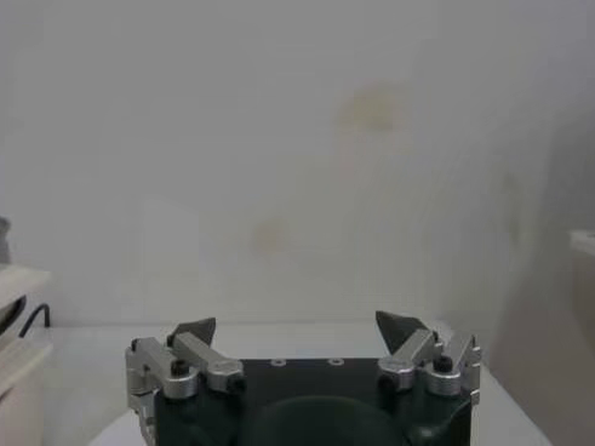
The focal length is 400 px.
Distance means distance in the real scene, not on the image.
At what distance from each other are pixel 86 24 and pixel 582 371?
36.61 inches

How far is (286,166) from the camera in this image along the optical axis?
57.6 cm

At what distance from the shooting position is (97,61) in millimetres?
531

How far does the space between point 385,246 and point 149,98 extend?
1.321 feet

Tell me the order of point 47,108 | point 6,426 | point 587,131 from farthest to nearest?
point 587,131, point 47,108, point 6,426

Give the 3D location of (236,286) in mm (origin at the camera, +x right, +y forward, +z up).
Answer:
(-94, 612, -98)

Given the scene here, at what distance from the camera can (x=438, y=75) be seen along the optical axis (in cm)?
56.1

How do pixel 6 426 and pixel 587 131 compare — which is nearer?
pixel 6 426

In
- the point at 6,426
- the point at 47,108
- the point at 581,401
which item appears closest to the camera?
the point at 6,426

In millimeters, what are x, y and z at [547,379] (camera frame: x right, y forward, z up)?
(419, 680, -264)

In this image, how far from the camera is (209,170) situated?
571 millimetres

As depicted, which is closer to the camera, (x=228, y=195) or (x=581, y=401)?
(x=228, y=195)

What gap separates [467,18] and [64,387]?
2.295 ft

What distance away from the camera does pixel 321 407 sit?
5.08 inches

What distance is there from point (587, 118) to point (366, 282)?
39.2cm

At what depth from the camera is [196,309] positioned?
617 mm

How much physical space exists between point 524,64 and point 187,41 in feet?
1.516

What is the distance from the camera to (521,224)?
2.025 ft

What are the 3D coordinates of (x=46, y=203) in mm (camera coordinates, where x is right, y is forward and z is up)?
(-370, 569, 29)

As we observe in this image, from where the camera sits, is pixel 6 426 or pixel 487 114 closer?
pixel 6 426

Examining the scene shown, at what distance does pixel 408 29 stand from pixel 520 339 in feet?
1.680

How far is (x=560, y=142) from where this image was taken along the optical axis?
592 millimetres

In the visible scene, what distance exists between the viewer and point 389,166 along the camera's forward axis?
0.585 m
